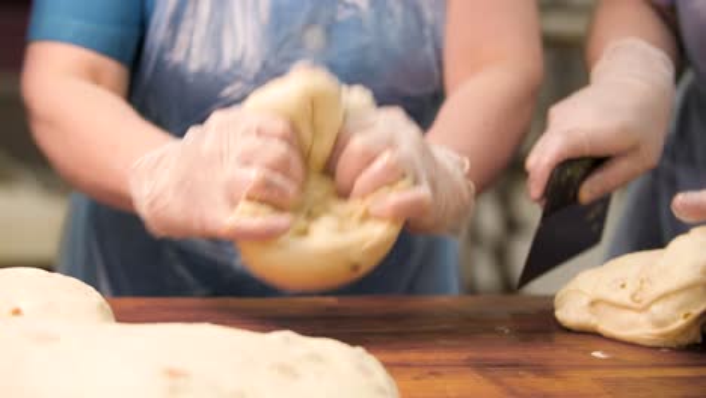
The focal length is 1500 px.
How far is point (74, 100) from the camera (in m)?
1.557
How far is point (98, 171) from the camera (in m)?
1.530
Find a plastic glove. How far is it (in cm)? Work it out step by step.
Pixel: (219, 178)
Edge pixels: (135, 204), (299, 153)
Apparent span = √((299 - 135)² + (204 - 153)²) = 172 px
Real span ≈ 15.5 cm
Depth = focal length · real span / apparent span = 1500 · 15.5 / 172 = 135.2 cm
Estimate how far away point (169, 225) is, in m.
1.418
